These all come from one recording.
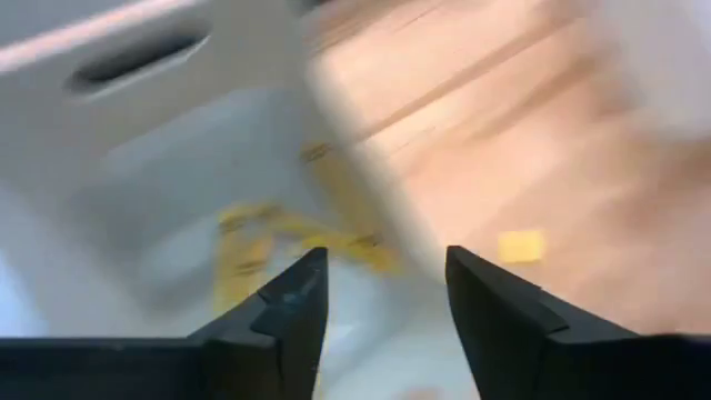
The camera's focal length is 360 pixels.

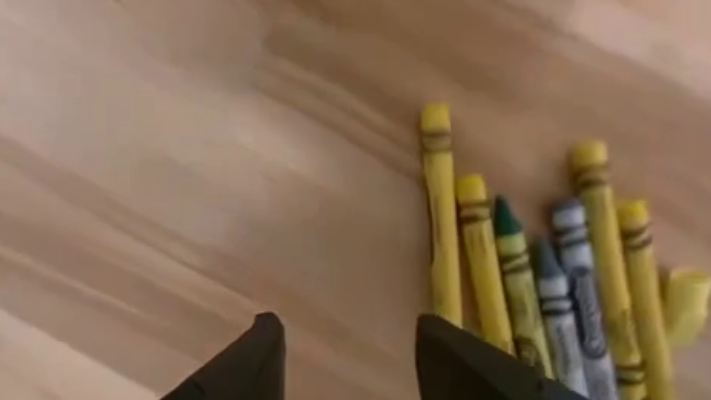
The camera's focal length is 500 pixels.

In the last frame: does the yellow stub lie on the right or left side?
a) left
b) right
b
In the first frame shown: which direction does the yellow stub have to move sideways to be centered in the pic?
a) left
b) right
a
